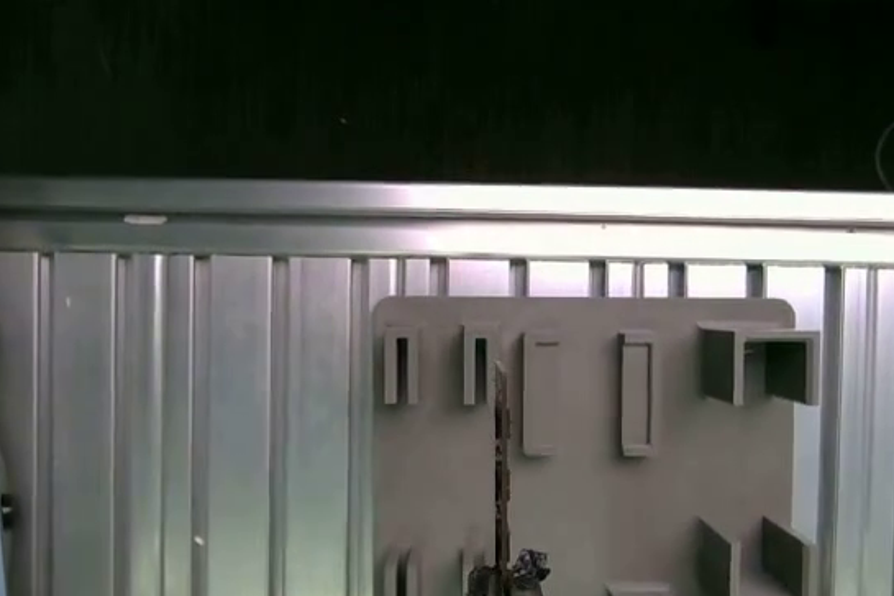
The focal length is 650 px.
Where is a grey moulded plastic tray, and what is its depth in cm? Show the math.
Position in the image: (653, 427)
Opposite edges: (375, 484), (792, 486)
Span in the image = √((792 - 375)² + (486 - 484)²) = 417 px
True span ≈ 20.5 cm
Distance from the camera = focal length · true span / span in the image = 650 · 20.5 / 417 = 32.0 cm
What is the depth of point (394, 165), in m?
1.074
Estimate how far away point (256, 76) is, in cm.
106.6
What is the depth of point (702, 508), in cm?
31.8
